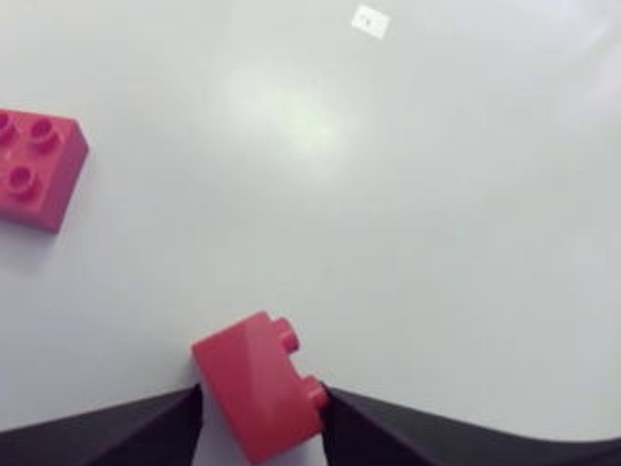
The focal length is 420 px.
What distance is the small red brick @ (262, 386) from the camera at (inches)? 3.8
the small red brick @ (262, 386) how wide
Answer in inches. 0.8
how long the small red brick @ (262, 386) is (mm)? 32
